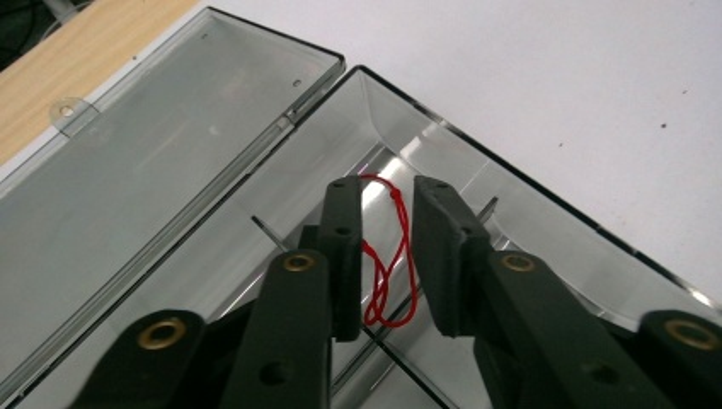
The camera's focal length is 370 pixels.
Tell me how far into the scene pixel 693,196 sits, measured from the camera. Maybe 14 cm.
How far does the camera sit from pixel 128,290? The depth is 11 cm.
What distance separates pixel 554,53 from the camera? Maybe 17 cm.
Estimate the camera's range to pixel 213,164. That's 17 cm.
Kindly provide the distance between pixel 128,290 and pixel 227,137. It's about 9 cm.
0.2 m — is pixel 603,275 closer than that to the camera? yes
